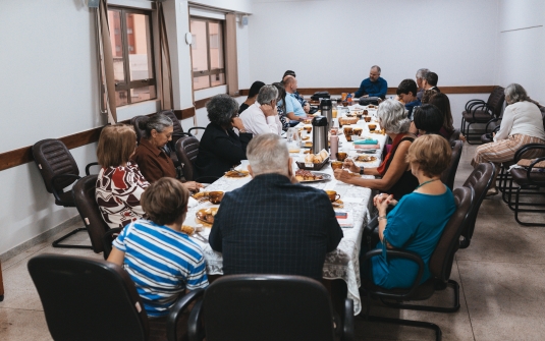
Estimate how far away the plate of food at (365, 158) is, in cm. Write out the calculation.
Opposite edges: (355, 158), (376, 158)
Physical size parallel to the image plane ≈ 16.8 cm
Size in pixels = 376 − 355 = 21 px
Focal length ≈ 530 px
Distance from the camera = focal length × physical size / size in pixels = 530 × 16.8 / 21 = 424.0 cm
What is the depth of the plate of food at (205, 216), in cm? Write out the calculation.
Opposite edges: (195, 213), (216, 213)
Physical size parallel to the image plane ≈ 10.5 cm
Size in pixels = 216 − 195 = 21 px
Distance from the camera = focal length × physical size / size in pixels = 530 × 10.5 / 21 = 265.0 cm
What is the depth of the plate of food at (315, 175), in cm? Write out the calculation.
Opposite edges: (295, 175), (330, 175)
Physical size parallel to the image plane ≈ 22.7 cm
Size in pixels = 330 − 295 = 35 px
Distance from the camera = focal length × physical size / size in pixels = 530 × 22.7 / 35 = 343.7 cm
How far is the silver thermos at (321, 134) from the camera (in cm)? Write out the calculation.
Opposite edges: (316, 115), (317, 153)
Physical size parallel to the image plane ≈ 30.4 cm
Size in pixels = √((317 − 316)² + (153 − 115)²) = 38 px
Distance from the camera = focal length × physical size / size in pixels = 530 × 30.4 / 38 = 424.0 cm
